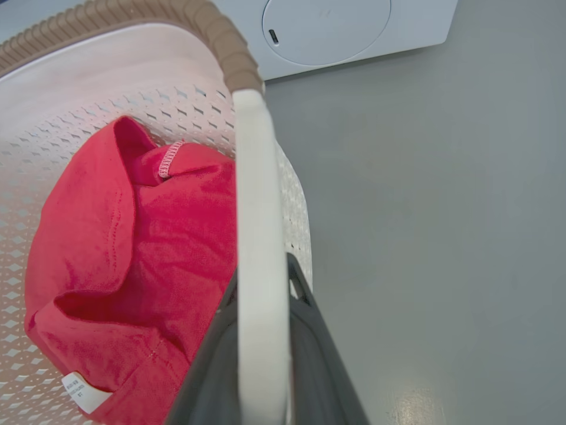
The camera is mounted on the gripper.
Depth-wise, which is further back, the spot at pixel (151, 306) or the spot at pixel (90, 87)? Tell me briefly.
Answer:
The spot at pixel (151, 306), I'd say.
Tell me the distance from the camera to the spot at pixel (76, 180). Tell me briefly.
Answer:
159 mm or so.
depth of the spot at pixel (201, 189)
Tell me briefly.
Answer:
Somewhere near 152 mm.
